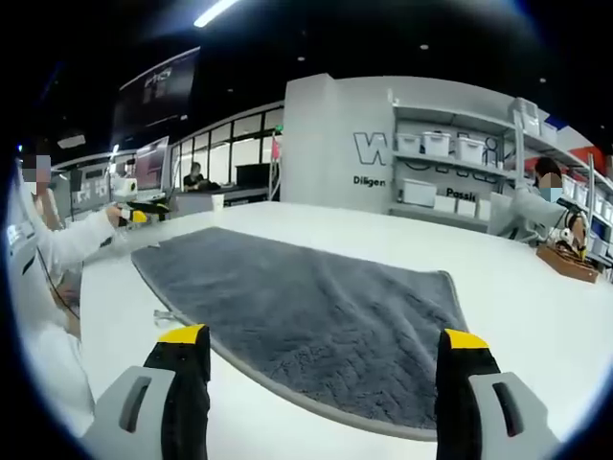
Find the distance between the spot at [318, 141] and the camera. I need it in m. approx. 2.701 metres
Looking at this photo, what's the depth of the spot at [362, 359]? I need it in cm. approx. 17.1 centimetres
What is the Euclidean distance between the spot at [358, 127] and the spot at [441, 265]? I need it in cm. approx. 265.2 centimetres
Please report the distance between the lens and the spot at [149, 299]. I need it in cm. approx. 23.0 centimetres
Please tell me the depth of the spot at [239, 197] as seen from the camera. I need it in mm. approx. 2656 millimetres
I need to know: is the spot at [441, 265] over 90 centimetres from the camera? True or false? false
